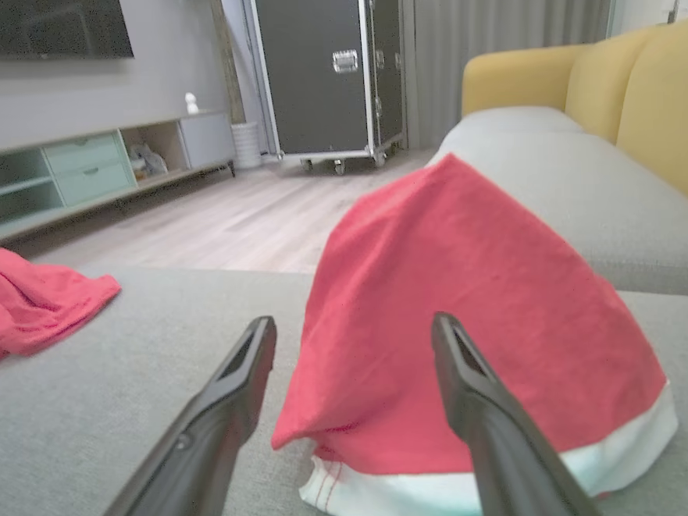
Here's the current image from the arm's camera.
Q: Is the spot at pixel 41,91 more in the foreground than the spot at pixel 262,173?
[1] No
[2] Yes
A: [2] Yes
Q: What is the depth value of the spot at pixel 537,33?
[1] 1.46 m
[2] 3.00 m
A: [2] 3.00 m
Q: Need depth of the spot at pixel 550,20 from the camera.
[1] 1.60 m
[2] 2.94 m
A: [2] 2.94 m
